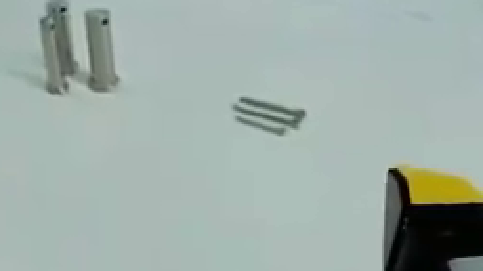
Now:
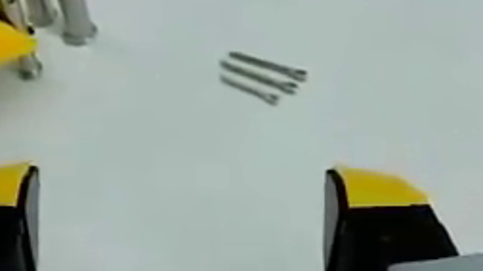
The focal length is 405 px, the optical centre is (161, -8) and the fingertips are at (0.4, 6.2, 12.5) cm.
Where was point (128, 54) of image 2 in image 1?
[150, 97]
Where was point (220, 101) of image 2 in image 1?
[234, 136]
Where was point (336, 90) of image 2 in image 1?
[331, 125]
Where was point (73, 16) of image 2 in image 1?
[100, 65]
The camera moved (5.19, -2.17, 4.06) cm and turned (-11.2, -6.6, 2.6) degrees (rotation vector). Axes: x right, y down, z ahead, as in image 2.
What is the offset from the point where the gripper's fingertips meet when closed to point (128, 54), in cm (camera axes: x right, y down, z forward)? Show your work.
Same point in image 1: (150, 97)
Lens distortion: small
Corrected for the turn = (150, 97) rotated by (11.2, 6.6, -2.6) degrees = (199, 15)
Parallax in x = 199 − 128 = 71 px
Pixels from centre = 199 − 161 = 38 px
Depth = (focal length × move right − pixels from centre × move ahead) ÷ parallax = (405 × 5.19 − 38 × 4.06) ÷ 71 = (2101.95 − 154.28) ÷ 71 = 1947.67 ÷ 71 = 27.4 cm
Right of the camera = (x − centre x) × depth ÷ focal length = (128 − 161) × 27.4 ÷ 405 = -2.2 cm
Down from the camera = (y − centre y) × depth ÷ focal length = (54 − (-8)) × 27.4 ÷ 405 = 4.2 cm
From the fingertips = (right, down, depth) − fingertips = (-2.2, 4.2, 27.4) − (0.4, 6.2, 12.5) = (-2.6, -2.0, 14.9) cm
Is that point where the fingertips would close? no
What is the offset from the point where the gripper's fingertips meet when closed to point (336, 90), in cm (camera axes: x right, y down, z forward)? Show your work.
Same point in image 1: (331, 125)
Lens distortion: too large to triangulate
Depth ≈ 22.3 cm
Right of the camera ≈ 10.6 cm
Down from the camera ≈ 5.9 cm
From the fingertips = (right, down, depth) − fingertips = (10.6, 5.9, 22.3) − (0.4, 6.2, 12.5) = (10.2, -0.3, 9.8) cm
Is that point where the fingertips would close? no
